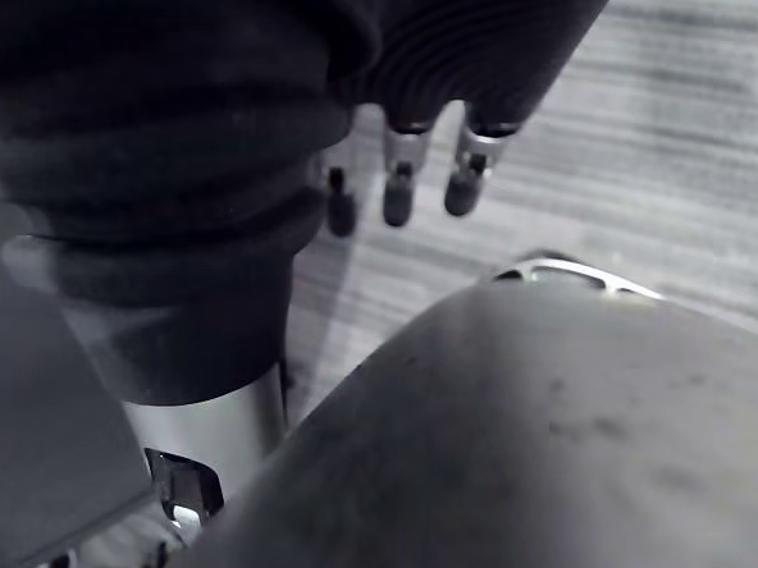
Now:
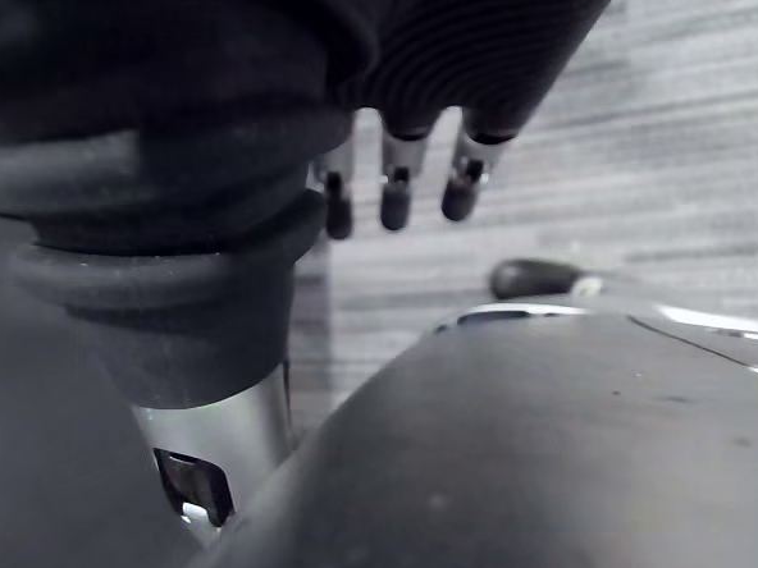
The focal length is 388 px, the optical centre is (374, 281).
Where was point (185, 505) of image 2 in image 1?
on the gripper
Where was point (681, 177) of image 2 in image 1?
[749, 226]
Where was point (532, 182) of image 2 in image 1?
[601, 179]
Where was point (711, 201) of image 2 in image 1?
out of view
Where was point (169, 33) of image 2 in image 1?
on the gripper
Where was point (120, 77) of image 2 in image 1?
on the gripper
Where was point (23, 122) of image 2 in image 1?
on the gripper
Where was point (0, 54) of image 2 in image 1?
on the gripper
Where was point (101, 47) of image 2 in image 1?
on the gripper
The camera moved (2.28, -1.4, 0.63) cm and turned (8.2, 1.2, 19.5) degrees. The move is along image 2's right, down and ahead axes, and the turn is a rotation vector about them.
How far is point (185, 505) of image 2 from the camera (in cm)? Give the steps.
Same point in image 1: it moves with the camera, so can't triangulate
Depth ≈ 9.0 cm
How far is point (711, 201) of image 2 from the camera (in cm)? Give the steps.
Same point in image 1: out of view, so can't triangulate
Depth ≈ 46.2 cm
